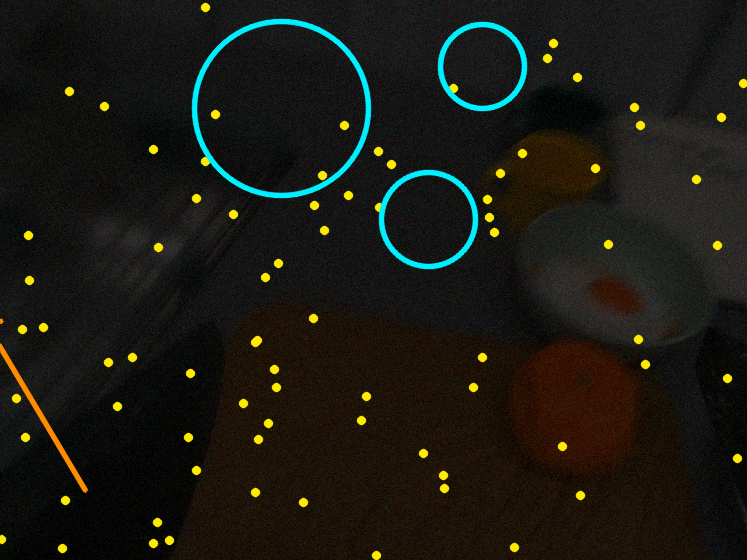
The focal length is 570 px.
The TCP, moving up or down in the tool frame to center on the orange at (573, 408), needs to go 16.3 cm down.
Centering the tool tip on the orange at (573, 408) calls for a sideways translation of 8.0 cm to the right.
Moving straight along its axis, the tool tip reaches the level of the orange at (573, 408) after 13.7 cm.
